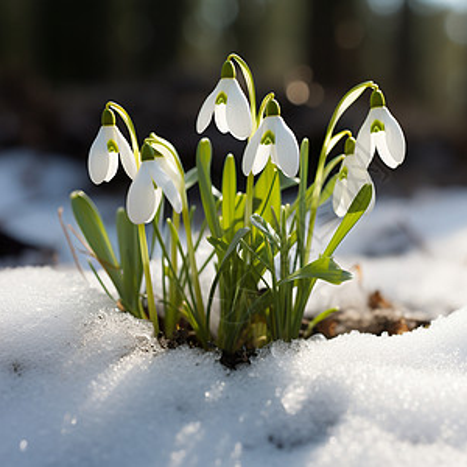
> How far is the green stem near (329, 147) to the clump of snowdrops near (232, 217)? No need to be exact.
Approx. 5 centimetres.
> Tell me: the green leaf near (129, 260) or the snowdrop flower near (151, 187), which is nearer the camera?
The snowdrop flower.
> Say whether the spot at pixel (198, 380) is located less than 20 centimetres from the camera that shot this. Write 1 for yes and 0 for no.
0
> Tell me the distance from the viewpoint to the clump of snowdrops. No need to be exact.
Approx. 42 centimetres.
> Find the depth of the green stem near (329, 147). No need to be exact.
Approx. 40 centimetres.
> Estimate the real-world distance between the green leaf near (129, 260) and the white petal near (391, 139). No need to be exact.
Approx. 12 centimetres.
> What distance separates the white petal near (391, 139) from the camera? No need to be exact.
Approx. 38 centimetres.
